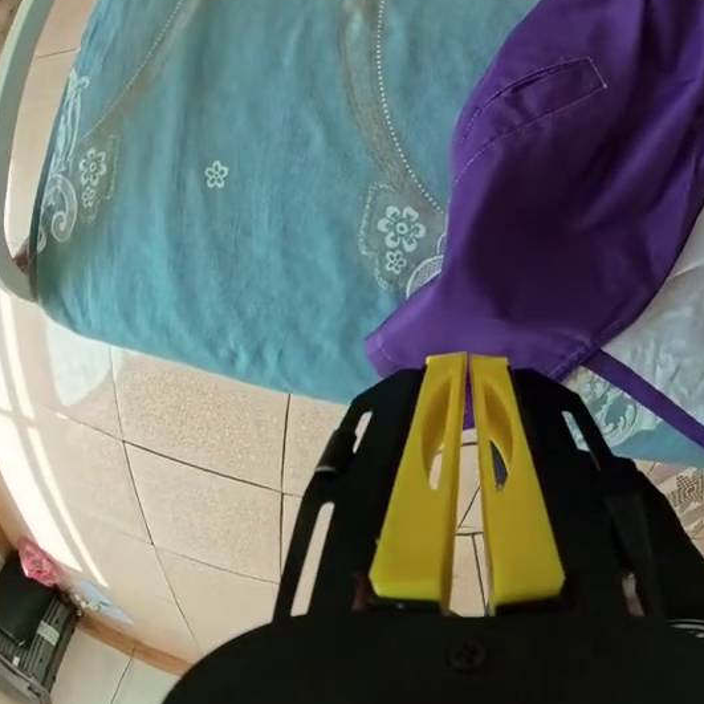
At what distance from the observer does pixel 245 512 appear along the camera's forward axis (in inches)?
51.33

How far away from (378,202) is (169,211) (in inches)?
7.60

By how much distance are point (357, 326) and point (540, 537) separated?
11.14 inches

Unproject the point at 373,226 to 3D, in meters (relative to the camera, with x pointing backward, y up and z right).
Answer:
(-0.299, 0.103, 0.014)

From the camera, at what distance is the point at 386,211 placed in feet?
0.962

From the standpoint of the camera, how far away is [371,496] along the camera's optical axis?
0.257 feet

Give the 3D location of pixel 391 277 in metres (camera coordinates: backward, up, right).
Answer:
(-0.313, 0.063, 0.032)

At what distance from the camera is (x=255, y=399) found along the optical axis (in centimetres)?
104.5

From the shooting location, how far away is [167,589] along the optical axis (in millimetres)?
1816

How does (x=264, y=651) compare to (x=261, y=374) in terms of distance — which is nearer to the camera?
(x=264, y=651)

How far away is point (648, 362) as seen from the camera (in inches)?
11.64

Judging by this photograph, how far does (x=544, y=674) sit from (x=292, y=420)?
105.4 cm

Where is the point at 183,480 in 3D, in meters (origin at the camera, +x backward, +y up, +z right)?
(-1.281, -0.444, -0.636)

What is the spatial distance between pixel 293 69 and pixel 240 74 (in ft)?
0.156

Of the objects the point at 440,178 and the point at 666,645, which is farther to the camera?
the point at 440,178

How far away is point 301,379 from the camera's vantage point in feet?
1.205

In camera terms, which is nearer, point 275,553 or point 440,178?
point 440,178

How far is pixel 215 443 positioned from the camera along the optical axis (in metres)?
1.154

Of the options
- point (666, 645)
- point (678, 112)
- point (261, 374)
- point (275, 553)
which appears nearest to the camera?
point (666, 645)

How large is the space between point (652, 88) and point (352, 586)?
0.372 meters

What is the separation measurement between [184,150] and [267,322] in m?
0.174

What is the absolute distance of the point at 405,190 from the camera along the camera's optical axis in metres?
0.285

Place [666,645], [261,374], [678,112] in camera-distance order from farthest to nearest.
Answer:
[261,374], [678,112], [666,645]
